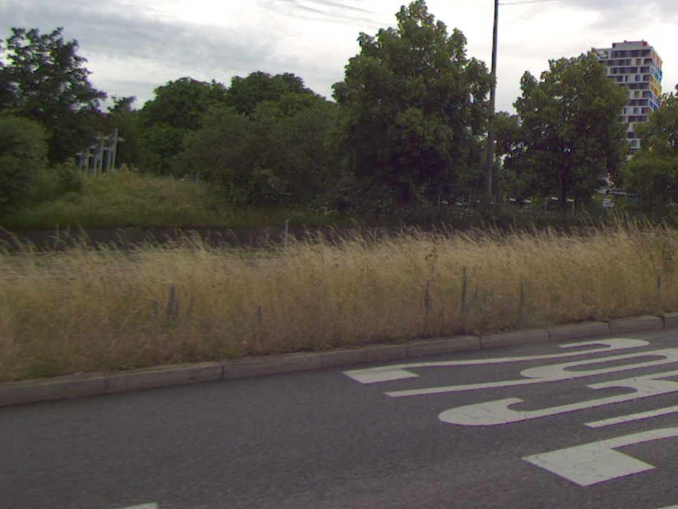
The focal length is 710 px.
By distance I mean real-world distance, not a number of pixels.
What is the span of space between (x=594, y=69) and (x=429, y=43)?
10.1 meters

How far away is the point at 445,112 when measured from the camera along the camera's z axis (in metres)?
32.3

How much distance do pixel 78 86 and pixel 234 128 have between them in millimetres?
23284

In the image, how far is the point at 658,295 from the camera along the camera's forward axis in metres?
10.3

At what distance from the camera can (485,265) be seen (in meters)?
10.9

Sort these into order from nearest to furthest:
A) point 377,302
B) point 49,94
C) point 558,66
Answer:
1. point 377,302
2. point 558,66
3. point 49,94

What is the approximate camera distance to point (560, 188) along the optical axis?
127 ft

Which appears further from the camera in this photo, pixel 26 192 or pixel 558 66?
pixel 558 66

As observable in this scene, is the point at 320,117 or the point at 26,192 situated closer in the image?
the point at 26,192

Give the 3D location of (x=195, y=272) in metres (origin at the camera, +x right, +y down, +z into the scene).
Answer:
(-1.67, 0.20, 9.15)

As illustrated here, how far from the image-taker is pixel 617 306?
979cm

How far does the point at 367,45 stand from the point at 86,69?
34.2 metres

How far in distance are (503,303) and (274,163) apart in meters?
23.6

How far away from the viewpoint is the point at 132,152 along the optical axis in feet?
191

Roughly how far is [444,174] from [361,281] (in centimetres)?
2447

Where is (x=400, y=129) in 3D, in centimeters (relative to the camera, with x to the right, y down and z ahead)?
(272, -531, 3122)

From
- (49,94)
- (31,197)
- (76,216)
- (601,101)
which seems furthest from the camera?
(49,94)

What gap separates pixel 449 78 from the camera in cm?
3130

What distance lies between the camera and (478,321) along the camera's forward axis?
884 cm

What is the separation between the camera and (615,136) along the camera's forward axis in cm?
3724

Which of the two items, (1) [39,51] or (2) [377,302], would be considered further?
(1) [39,51]

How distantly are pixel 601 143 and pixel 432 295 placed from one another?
31307 mm

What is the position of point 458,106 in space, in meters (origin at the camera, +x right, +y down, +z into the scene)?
(5.49, -6.57, 32.15)
